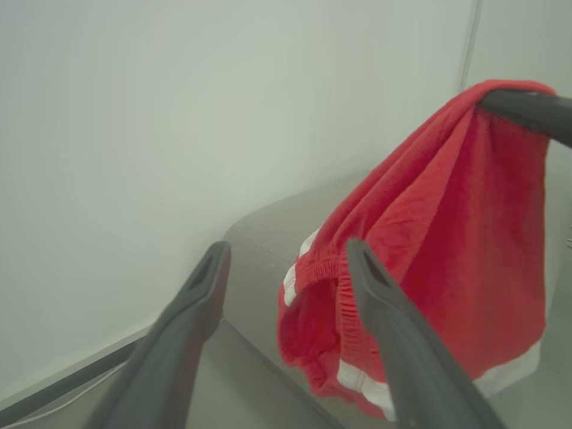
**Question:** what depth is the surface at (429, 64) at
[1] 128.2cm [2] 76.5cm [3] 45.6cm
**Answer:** 1

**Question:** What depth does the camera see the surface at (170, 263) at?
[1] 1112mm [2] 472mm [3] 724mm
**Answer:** 3

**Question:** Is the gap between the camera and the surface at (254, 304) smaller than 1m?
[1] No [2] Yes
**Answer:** 2

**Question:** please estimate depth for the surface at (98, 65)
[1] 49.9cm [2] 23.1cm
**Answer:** 1

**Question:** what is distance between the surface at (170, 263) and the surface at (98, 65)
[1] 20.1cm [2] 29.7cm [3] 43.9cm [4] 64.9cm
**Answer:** 3

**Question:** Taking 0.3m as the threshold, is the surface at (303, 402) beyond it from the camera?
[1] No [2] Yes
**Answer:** 2

